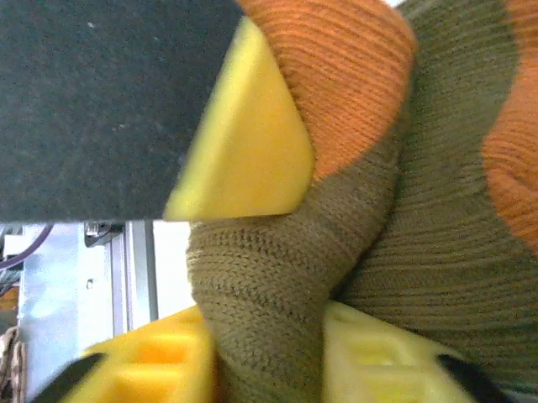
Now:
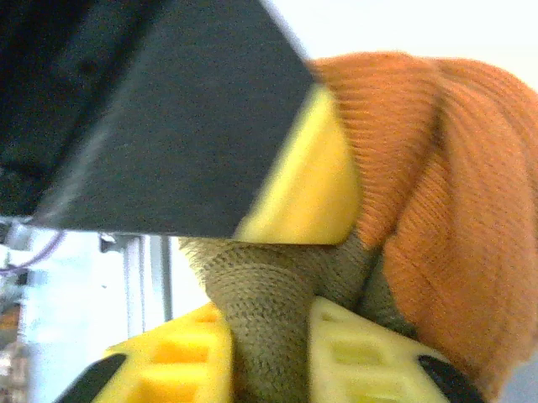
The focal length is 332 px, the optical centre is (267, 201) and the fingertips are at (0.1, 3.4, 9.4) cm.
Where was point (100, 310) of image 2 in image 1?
[88, 303]
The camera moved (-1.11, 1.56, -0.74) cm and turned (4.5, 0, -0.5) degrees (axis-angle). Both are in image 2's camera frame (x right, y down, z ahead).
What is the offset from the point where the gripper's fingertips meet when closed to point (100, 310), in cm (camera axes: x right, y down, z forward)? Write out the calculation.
In image 1: (88, 303)
Lens distortion: small
Without the rotation = (88, 303) rotated by (-4.5, 0, 0.5) degrees = (82, 331)
Parallax in y = 331 - 310 = 21 px
Pixels from centre = 331 - 201 = 130 px
Depth = (focal length * move down - pixels from centre * move ahead) / parallax = (332 * 1.56 - 130 * (-0.74)) / 21 = (517.92 - (-96.2)) / 21 = 614.12 / 21 = 29.2 cm
Right of the camera ≈ -14.9 cm
Down from the camera ≈ 9.7 cm
Offset = (right, down, depth) - fingertips = (-14.9, 9.7, 29.2) - (0.1, 3.4, 9.4) = (-15.0, 6.3, 19.8) cm
Between the fingers? no
